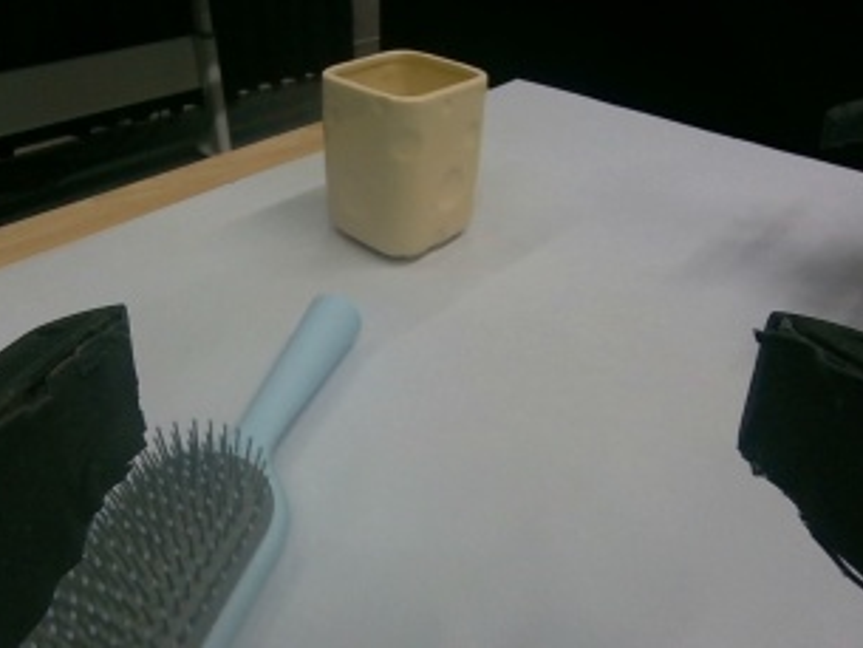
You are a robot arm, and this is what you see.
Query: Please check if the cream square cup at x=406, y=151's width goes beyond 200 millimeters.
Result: nope
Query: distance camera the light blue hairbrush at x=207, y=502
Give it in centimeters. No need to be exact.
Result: The depth is 23 centimeters.
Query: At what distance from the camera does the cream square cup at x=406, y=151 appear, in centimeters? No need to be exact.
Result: Approximately 36 centimeters.
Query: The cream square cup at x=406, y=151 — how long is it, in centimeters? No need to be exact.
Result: Estimated 14 centimeters.
